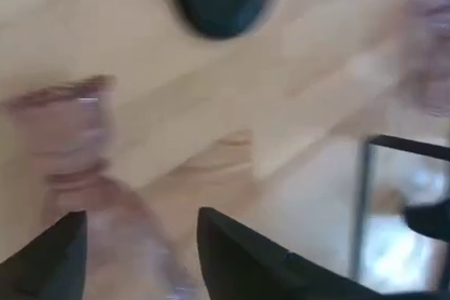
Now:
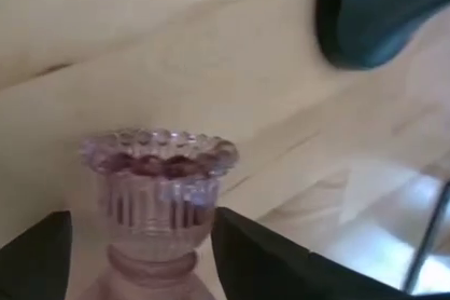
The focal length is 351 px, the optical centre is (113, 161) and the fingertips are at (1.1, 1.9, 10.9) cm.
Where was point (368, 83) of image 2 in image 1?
[244, 49]
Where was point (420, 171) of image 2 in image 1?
[330, 130]
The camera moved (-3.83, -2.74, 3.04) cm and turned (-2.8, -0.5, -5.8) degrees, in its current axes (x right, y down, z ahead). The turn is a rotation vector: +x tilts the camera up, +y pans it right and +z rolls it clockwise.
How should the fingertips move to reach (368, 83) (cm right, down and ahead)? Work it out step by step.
In image 1: (244, 49)
Lens distortion: small
With the camera's turn undone = (244, 49) rotated by (2.8, 0.5, 5.8) degrees = (261, 44)
Disparity in x = 261 - 368 = -107 px
Pixels from centre = 261 - 113 = 148 px
Depth = (focal length * move right - pixels from centre * move ahead) / disparity = (351 * (-3.83) - 148 * 3.04) / (-107) = (-1344.33 - 449.92) / (-107) = -1794.25 / (-107) = 16.8 cm
Right of the camera ≈ 12.4 cm
Down from the camera ≈ -3.8 cm
From the fingertips = (right, down, depth) - fingertips = (12.4, -3.8, 16.8) - (1.1, 1.9, 10.9) = (11.3, -5.7, 5.9) cm
Between the fingers? no
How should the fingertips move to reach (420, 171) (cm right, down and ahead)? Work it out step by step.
In image 1: (330, 130)
Lens distortion: small
With the camera's turn undone = (330, 130) rotated by (2.8, 0.5, 5.8) degrees = (338, 135)
Disparity in x = 338 - 420 = -82 px
Pixels from centre = 338 - 113 = 225 px
Depth = (focal length * move right - pixels from centre * move ahead) / disparity = (351 * (-3.83) - 225 * 3.04) / (-82) = (-1344.33 - 684) / (-82) = -2028.33 / (-82) = 24.7 cm
Right of the camera ≈ 21.9 cm
Down from the camera ≈ 0.6 cm
From the fingertips = (right, down, depth) - fingertips = (21.9, 0.6, 24.7) - (1.1, 1.9, 10.9) = (20.8, -1.3, 13.8) cm
Between the fingers? no
